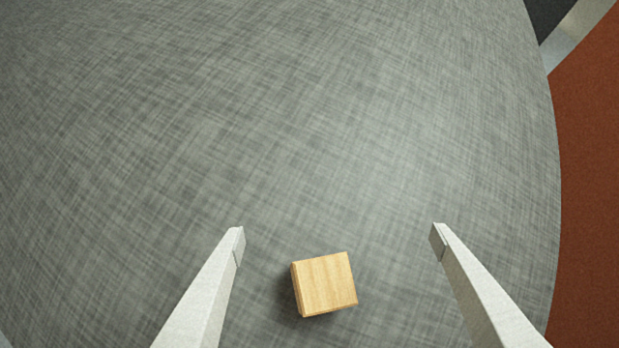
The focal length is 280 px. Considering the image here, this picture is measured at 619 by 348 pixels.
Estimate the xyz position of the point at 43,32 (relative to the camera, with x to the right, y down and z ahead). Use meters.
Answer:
(-0.343, -0.183, 0.207)

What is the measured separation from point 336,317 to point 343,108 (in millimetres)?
141

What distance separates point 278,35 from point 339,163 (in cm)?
13.2

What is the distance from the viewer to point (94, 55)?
196 millimetres

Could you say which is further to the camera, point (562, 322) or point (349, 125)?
point (562, 322)

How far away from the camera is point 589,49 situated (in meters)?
0.446

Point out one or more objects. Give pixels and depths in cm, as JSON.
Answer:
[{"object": "cube", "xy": [323, 284], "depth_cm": 12.5}]

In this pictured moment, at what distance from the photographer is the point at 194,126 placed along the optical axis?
17.9 cm

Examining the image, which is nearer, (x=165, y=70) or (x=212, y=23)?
(x=165, y=70)

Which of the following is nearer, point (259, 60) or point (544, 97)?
point (259, 60)

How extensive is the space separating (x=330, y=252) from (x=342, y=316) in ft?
0.127

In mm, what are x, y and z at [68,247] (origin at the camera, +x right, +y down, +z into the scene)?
(-163, 50, 134)

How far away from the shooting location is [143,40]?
208 millimetres

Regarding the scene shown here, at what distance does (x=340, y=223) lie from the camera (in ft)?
0.545

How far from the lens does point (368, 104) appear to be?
204 millimetres

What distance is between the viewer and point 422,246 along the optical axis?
0.545 ft

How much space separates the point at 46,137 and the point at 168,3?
0.599 ft

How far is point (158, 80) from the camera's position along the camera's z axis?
7.52 inches
